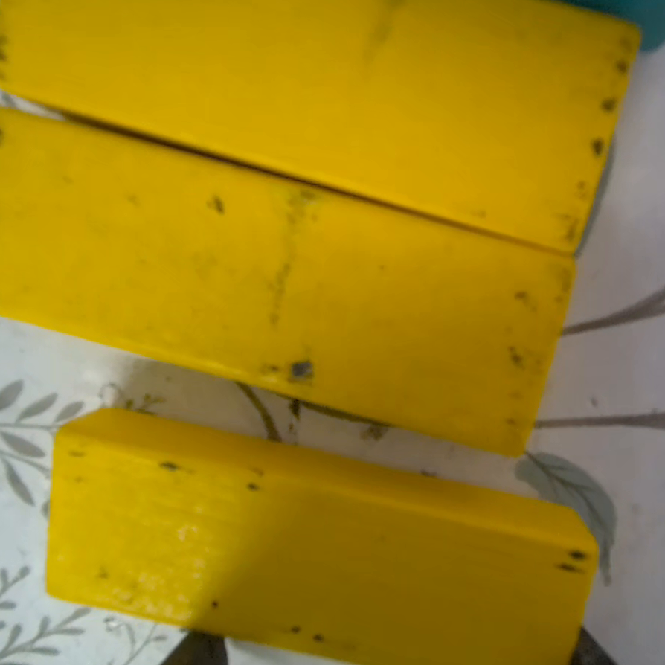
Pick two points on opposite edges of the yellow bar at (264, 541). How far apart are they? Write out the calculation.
Actual span ≈ 8.9 cm
Endpoints: (52, 495), (583, 612)
Span in pixels = √((583 − 52)² + (612 − 495)²) = 544 px
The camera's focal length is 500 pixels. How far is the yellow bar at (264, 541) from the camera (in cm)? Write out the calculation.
Depth = focal length × actual span / span in pixels = 500 × 8.9 / 544 = 8.2 cm
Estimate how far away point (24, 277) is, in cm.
7.7
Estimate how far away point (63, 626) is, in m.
0.103
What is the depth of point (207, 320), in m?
0.076
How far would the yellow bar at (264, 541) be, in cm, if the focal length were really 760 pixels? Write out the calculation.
Depth = focal length × actual span / span in pixels = 760 × 8.9 / 544 = 12.4 cm
